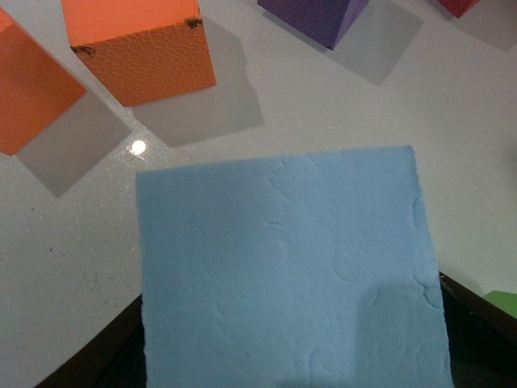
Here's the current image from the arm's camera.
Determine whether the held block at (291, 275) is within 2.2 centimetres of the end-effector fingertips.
no
